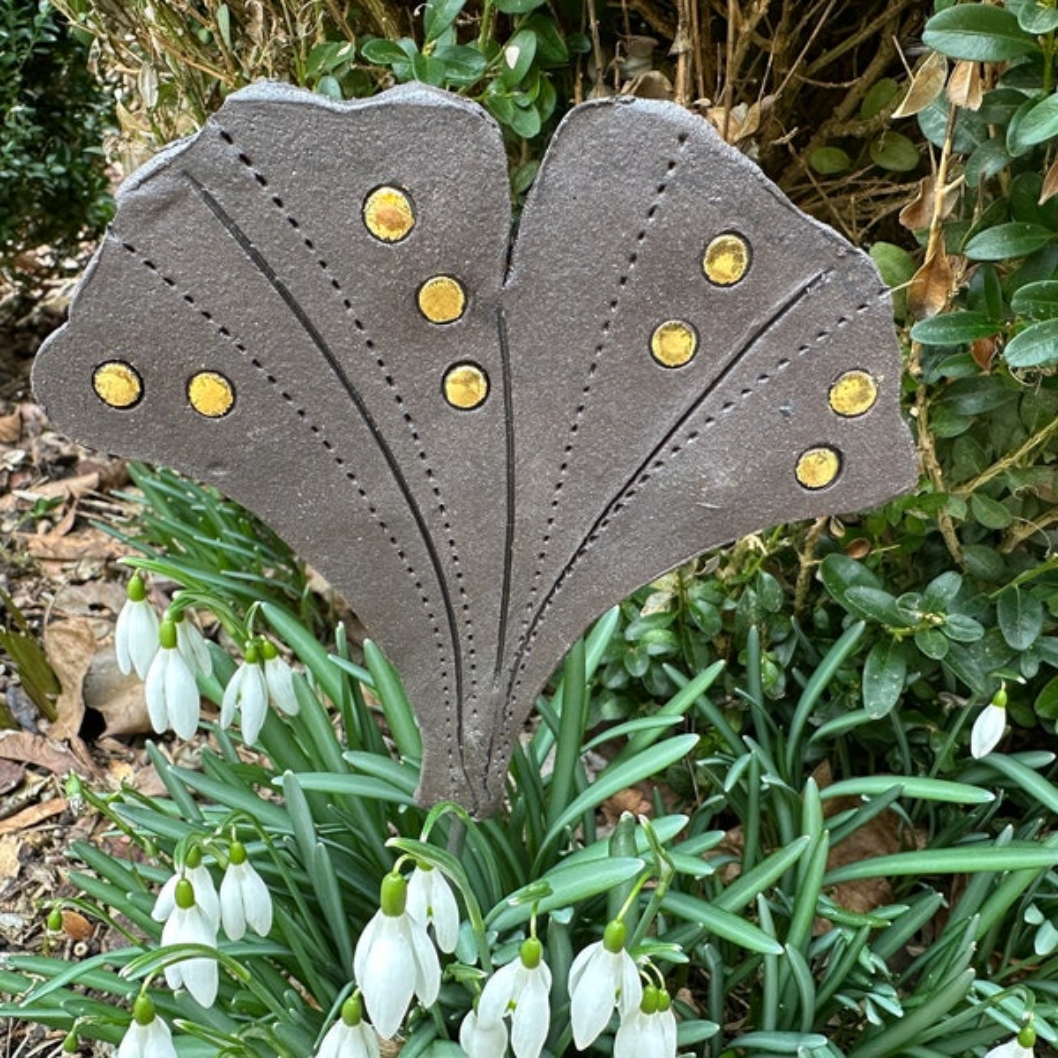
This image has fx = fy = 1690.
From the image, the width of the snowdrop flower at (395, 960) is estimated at 14 millimetres.
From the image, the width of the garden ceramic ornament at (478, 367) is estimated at 152 millimetres.
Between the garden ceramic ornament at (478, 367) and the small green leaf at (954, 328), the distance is 114 millimetres.
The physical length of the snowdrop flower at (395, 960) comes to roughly 27 millimetres.
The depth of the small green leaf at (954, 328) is 362 millimetres.
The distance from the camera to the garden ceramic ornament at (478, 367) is 309 millimetres.
